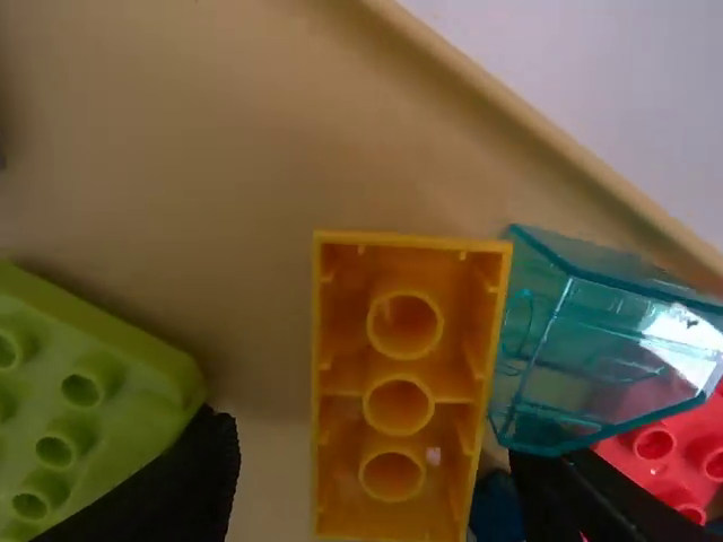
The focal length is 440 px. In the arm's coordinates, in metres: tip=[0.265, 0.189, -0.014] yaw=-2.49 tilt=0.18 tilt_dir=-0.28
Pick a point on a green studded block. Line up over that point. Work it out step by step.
Green studded block: at (124, 350)
Where the gripper would land: (373, 435)
Gap right in the image ≈ -0.047 m
Gap up in the image ≈ 0.023 m
Image right, in the arm's axes = (cos(yaw), sin(yaw)) = (cos(-2.49), sin(-2.49)) = (-0.795, -0.606)
Image up, in the arm's axes = (-sin(yaw), cos(yaw)) = (0.606, -0.795)
Move = gap right × image right + gap up × image up = -0.047 × (-0.795, -0.606) + 0.023 × (0.606, -0.795) = (0.051, 0.010) m
Target = tip + move = (0.265, 0.189) + (0.051, 0.010) = (0.316, 0.199) m
Distance to move = √(0.051² + 0.010²) = 0.052 m
Lined up to begin with (within 0.02 m)? 0.052 ≥ 0.02, so no
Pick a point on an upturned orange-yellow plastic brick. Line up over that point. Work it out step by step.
Upturned orange-yellow plastic brick: at (399, 348)
Where the gripper would land: (373, 435)
Gap right in the image ≈ 0.006 m
Gap up in the image ≈ 0.028 m
Image right, in the arm's axes = (cos(yaw), sin(yaw)) = (cos(-2.49), sin(-2.49)) = (-0.795, -0.606)
Image up, in the arm's axes = (-sin(yaw), cos(yaw)) = (0.606, -0.795)
Move = gap right × image right + gap up × image up = 0.006 × (-0.795, -0.606) + 0.028 × (0.606, -0.795) = (0.012, -0.026) m
Target = tip + move = (0.265, 0.189) + (0.012, -0.026) = (0.277, 0.163) m
Distance to move = √(0.012² + (-0.026)²) = 0.029 m
Lined up to begin with (within 0.02 m)? 0.029 ≥ 0.02, so no
